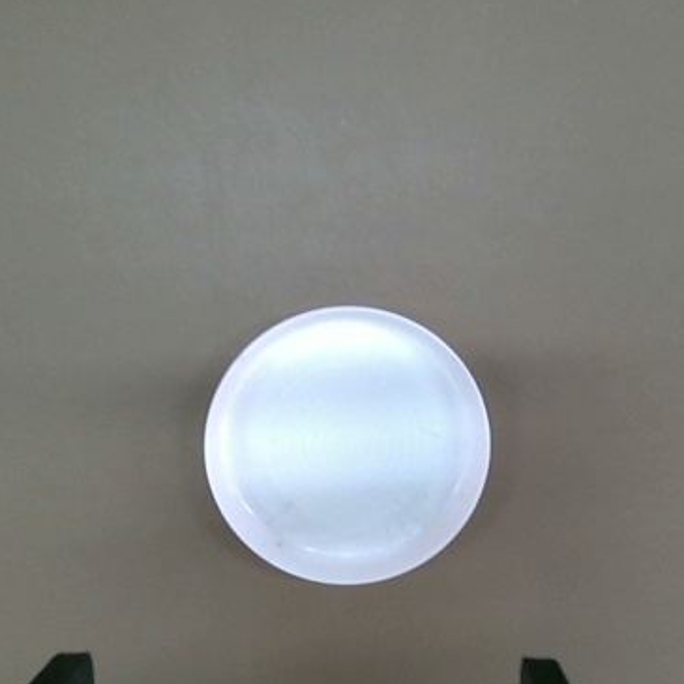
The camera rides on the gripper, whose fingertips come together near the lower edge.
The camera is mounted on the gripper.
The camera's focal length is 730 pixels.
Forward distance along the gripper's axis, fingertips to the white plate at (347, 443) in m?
About 0.325 m.
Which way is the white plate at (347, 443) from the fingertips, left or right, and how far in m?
Right by 0.005 m.
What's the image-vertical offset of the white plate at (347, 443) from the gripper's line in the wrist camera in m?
Up by 0.001 m.
